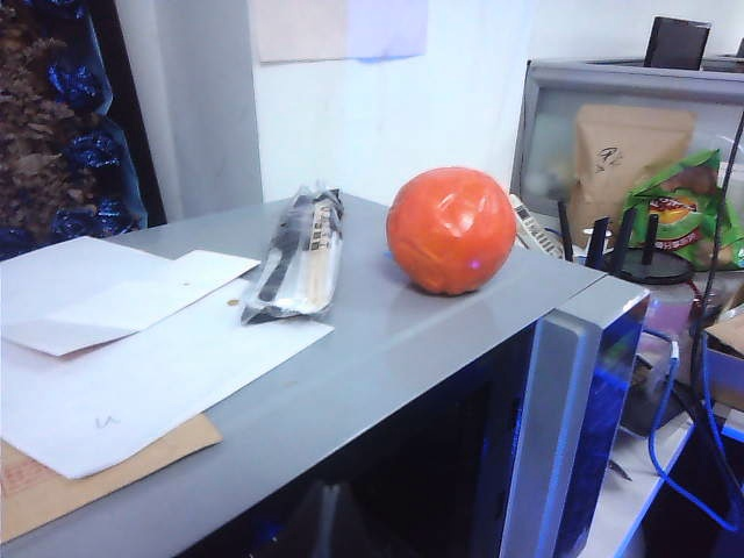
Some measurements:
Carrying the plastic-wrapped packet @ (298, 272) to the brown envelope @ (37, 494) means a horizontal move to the left in the frame.
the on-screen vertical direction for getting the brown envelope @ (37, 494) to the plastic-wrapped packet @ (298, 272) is up
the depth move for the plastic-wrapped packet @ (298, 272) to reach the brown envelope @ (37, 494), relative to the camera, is closer
